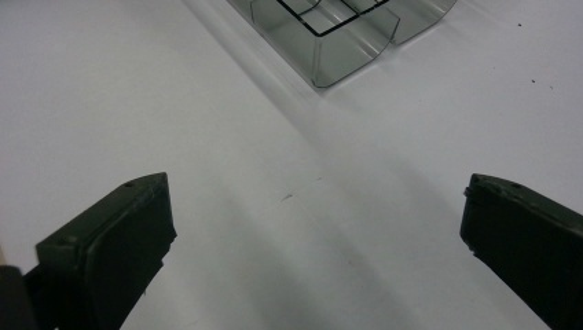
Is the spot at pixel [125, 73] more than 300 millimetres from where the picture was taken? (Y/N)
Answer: N
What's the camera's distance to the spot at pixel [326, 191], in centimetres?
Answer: 15 centimetres
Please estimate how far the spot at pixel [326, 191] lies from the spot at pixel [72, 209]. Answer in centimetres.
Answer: 13 centimetres
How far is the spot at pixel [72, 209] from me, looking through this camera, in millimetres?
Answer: 147 millimetres
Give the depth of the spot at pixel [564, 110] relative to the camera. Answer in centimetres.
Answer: 17 centimetres
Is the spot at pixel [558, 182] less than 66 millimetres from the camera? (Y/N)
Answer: N
